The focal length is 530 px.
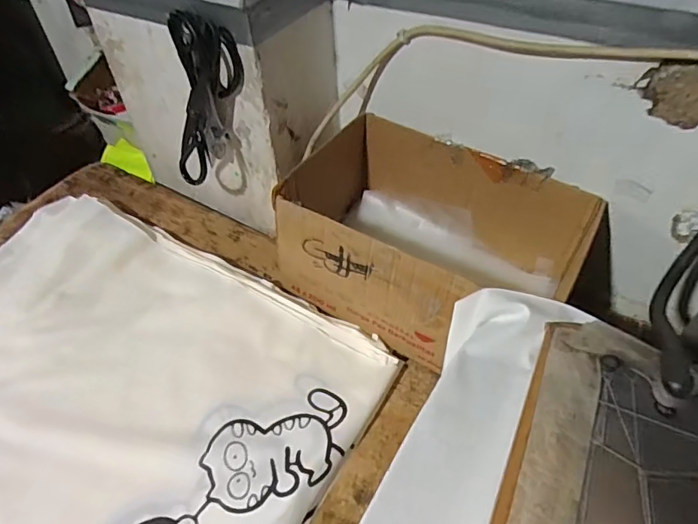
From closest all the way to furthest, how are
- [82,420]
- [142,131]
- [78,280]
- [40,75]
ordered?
1. [82,420]
2. [78,280]
3. [142,131]
4. [40,75]

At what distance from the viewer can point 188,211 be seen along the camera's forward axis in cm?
88.9

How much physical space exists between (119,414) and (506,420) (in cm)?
46.2

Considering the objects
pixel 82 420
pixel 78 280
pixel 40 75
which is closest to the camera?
pixel 82 420

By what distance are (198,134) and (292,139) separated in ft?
0.43

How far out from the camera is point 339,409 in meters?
0.66

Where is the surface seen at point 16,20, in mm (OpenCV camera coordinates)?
(-672, -487, 1072)

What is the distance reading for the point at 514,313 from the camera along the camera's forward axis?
55.1 cm

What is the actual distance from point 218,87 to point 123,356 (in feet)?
1.23

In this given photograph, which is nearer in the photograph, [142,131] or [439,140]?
[439,140]

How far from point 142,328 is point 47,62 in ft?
2.54

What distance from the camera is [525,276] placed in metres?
0.83

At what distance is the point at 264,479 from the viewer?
603 millimetres

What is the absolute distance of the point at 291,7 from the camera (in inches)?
25.94

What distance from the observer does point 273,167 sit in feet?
2.51

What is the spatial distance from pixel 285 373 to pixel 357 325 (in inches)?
4.75

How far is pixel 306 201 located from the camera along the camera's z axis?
754 mm

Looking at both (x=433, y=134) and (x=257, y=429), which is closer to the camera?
(x=257, y=429)

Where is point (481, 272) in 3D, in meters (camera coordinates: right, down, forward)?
(0.219, 0.017, 0.872)

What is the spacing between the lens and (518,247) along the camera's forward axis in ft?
2.65

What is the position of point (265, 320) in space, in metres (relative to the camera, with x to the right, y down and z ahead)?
(-0.115, 0.081, 0.732)

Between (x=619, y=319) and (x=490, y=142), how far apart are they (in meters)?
0.33

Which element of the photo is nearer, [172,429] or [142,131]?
[172,429]
